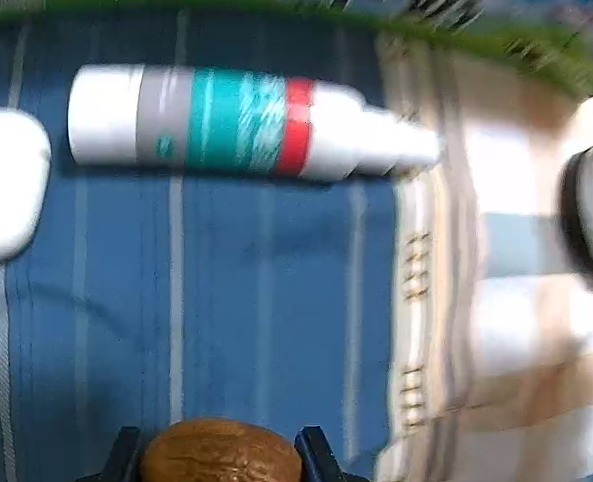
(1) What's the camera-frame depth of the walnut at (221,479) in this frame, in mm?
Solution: around 86 mm
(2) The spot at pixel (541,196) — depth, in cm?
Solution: around 19.3 cm
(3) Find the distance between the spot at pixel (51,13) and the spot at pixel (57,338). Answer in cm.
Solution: around 13.1 cm
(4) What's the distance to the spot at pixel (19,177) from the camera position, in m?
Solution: around 0.124 m
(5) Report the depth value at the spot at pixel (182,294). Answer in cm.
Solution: around 14.6 cm
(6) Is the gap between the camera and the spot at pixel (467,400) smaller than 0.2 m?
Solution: yes
